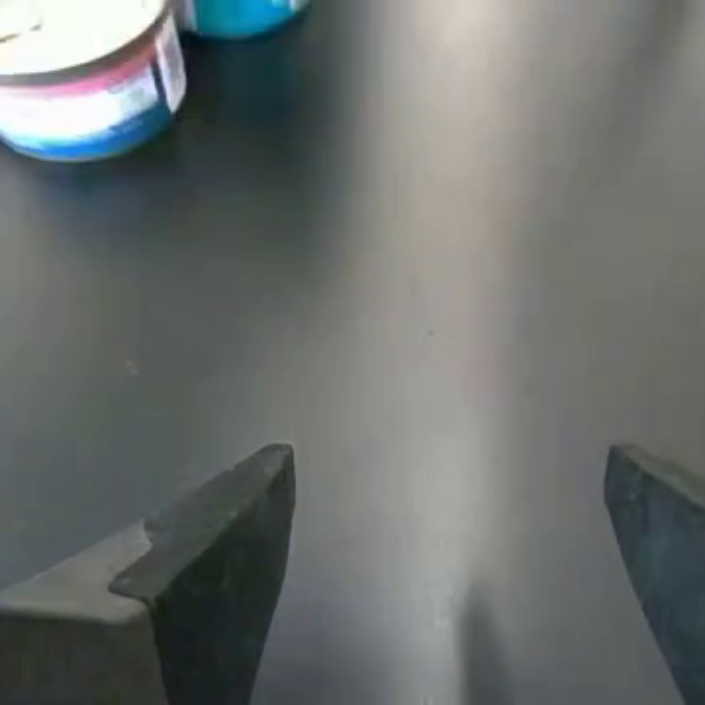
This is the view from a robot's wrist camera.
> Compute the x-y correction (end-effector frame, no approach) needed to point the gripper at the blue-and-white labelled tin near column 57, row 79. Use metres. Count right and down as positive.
(-0.121, -0.071)
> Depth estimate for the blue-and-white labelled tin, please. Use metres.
0.205
